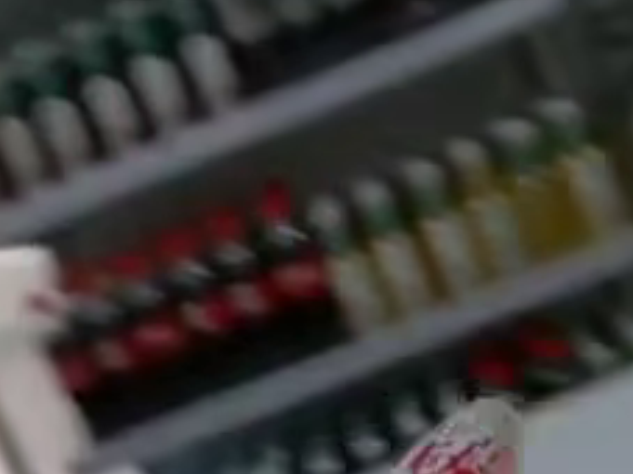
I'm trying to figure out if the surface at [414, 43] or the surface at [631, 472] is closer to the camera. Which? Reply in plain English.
Closer: the surface at [631, 472]
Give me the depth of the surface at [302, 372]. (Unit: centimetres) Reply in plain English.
Close to 128cm.
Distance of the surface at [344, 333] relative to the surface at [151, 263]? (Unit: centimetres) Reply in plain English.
Around 29cm.
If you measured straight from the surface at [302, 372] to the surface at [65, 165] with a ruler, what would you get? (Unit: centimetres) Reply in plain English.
Close to 43cm.
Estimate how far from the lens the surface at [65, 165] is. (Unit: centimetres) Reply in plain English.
About 132cm from the camera.
